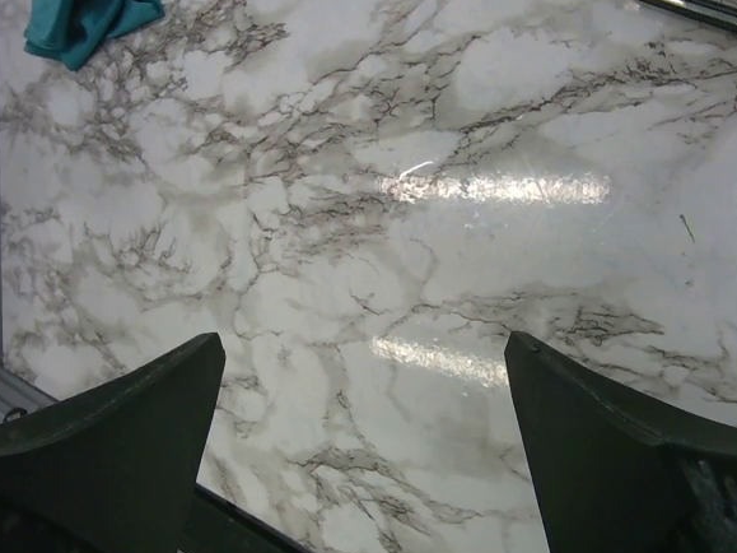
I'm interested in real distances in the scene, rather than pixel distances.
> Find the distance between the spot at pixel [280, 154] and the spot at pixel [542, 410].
30.0cm
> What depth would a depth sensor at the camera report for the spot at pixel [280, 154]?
36.9cm
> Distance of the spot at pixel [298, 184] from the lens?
36.0cm
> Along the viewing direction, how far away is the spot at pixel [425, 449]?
30.8cm
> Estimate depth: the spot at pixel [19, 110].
64.1cm
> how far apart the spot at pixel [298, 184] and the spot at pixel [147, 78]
22.4cm
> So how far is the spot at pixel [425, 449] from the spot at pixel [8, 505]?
26.7cm
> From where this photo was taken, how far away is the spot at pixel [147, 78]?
46.8cm
